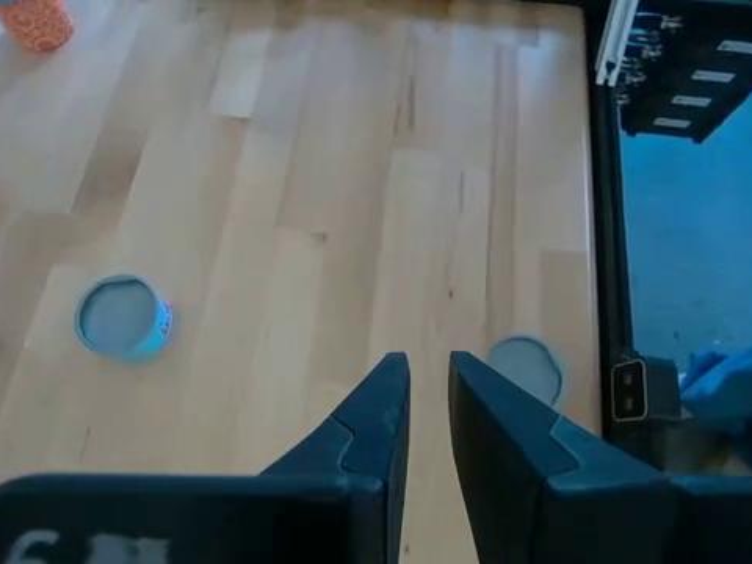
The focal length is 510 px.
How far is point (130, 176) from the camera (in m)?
0.472
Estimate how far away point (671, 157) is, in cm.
145.0
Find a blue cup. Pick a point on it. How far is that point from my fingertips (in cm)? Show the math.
Where the fingertips would meet: pixel (424, 376), depth ≈ 11.0 cm
Blue cup: pixel (124, 318), depth ≈ 39.8 cm
Forward = object depth - fingertip depth = 39.8 - 11.0 = 28.8 cm
Right of the fingertips ≈ -20.9 cm
Down from the fingertips ≈ 0.6 cm
Straight-line distance = √(forward² + right² + down²) = √(28.8² + (-20.9)² + 0.6²) = 35.6 cm
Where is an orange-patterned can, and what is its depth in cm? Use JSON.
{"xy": [44, 32], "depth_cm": 50.5}
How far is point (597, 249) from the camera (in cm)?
45.7
